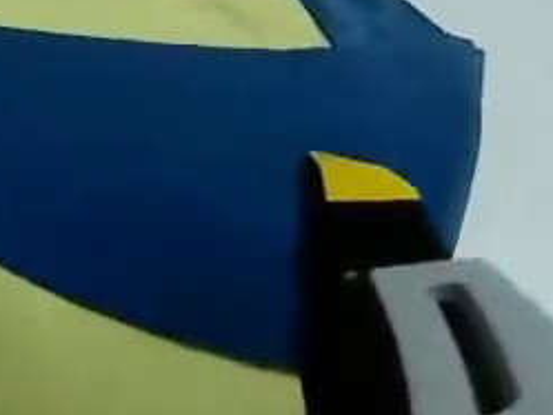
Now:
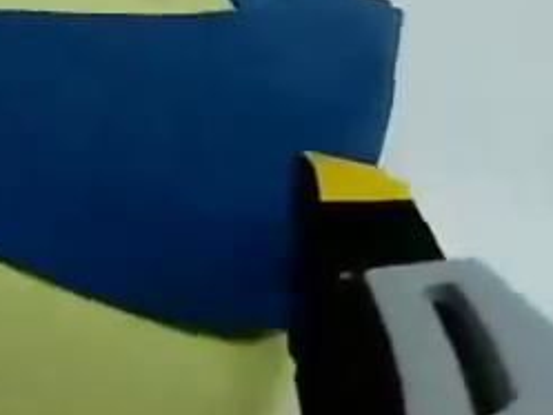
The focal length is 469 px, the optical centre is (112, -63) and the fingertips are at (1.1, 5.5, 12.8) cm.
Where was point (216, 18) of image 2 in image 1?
[310, 55]
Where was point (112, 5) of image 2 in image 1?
[198, 35]
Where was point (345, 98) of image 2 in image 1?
[432, 141]
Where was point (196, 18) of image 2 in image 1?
[289, 54]
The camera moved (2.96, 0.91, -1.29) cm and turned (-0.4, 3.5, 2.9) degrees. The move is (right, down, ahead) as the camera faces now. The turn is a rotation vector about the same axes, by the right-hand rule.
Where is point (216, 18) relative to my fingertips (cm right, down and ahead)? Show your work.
Same point in image 1: (310, 55)
Lens distortion: too large to triangulate
Depth ≈ 20.1 cm
Right of the camera ≈ 4.6 cm
Down from the camera ≈ 3.6 cm
From the fingertips = (right, down, depth) − fingertips = (4.6, 3.6, 20.1) − (1.1, 5.5, 12.8) = (3.5, -1.9, 7.3) cm
Between the fingers? no
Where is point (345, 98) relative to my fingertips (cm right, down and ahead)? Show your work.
Same point in image 1: (432, 141)
Lens distortion: too large to triangulate
Depth ≈ 16.0 cm
Right of the camera ≈ 9.1 cm
Down from the camera ≈ 6.3 cm
From the fingertips = (right, down, depth) − fingertips = (9.1, 6.3, 16.0) − (1.1, 5.5, 12.8) = (8.0, 0.8, 3.2) cm
Between the fingers? no
